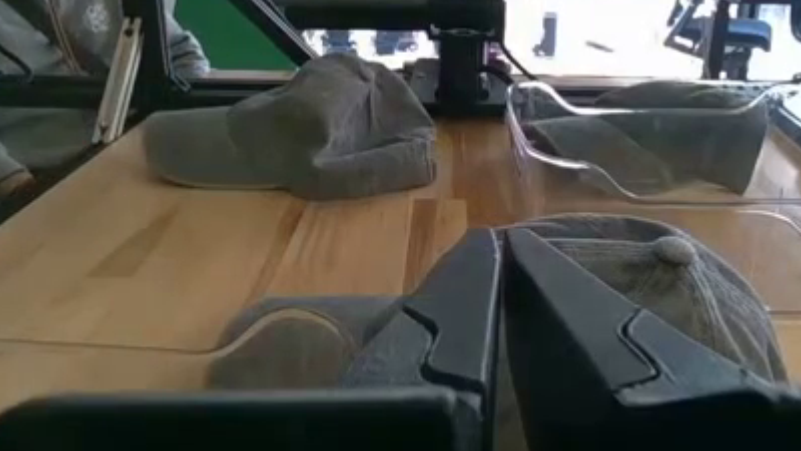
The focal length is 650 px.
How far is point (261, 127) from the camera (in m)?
0.581
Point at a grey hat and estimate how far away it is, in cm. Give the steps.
Pixel: (325, 139)
Edge pixels: (144, 140), (430, 120)
Apparent span = sqrt((430 - 144)^2 + (140 - 120)^2) = 287 px
True span: about 26.9 cm
Distance from the camera = focal length * true span / apparent span = 650 * 26.9 / 287 = 60.9 cm
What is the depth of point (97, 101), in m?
0.804
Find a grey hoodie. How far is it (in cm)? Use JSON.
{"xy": [59, 11], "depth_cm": 139.8}
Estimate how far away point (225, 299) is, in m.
0.413
